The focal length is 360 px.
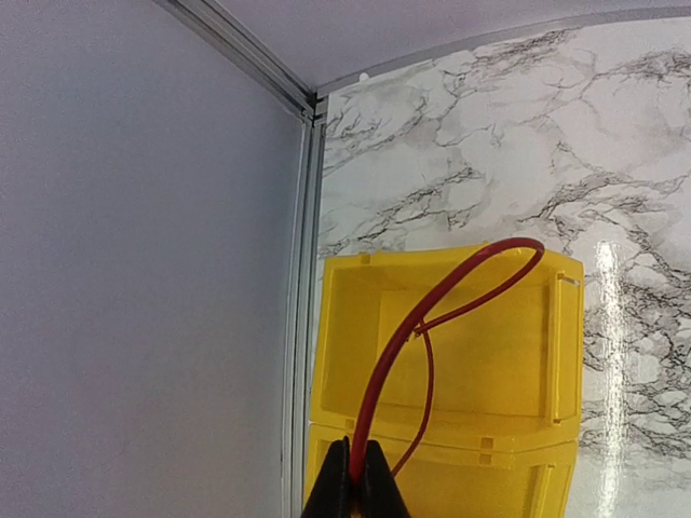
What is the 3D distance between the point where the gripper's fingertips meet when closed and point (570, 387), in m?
0.175

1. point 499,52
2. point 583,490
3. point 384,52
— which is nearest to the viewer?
point 583,490

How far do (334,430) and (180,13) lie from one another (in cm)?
43.7

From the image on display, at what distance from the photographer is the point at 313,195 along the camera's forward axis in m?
0.422

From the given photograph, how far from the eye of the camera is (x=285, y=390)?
410mm

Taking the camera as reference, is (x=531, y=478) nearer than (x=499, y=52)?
Yes

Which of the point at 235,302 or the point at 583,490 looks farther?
the point at 235,302

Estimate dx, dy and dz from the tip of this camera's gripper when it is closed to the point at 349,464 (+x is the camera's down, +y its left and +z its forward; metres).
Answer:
(-0.005, 0.002, -0.014)

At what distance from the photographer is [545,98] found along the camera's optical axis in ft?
0.934

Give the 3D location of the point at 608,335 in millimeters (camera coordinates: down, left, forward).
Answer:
(50, -188, 219)

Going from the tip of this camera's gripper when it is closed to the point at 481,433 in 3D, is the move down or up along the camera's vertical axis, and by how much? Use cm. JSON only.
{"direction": "down", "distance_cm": 4.2}

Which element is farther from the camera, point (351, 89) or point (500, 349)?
point (351, 89)

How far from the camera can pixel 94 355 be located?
0.743 feet

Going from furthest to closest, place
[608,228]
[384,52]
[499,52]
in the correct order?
1. [384,52]
2. [499,52]
3. [608,228]

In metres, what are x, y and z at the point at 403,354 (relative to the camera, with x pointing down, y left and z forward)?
(0.074, -0.043, 0.297)

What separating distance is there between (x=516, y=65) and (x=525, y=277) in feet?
0.749

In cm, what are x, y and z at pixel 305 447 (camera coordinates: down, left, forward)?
(19.1, 5.0, 35.1)

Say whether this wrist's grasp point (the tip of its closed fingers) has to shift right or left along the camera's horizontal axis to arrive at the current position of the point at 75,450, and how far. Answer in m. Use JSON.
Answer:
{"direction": "left", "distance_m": 0.209}

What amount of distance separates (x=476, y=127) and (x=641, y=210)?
0.169 meters

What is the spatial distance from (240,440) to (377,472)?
326mm

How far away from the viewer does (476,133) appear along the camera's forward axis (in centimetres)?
31.4

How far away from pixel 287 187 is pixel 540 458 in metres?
0.406

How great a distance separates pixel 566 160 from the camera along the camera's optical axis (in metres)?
0.264

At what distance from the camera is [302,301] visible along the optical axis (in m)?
0.406

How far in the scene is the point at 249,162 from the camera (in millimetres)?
404

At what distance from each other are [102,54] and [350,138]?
276 millimetres

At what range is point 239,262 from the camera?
0.376 m
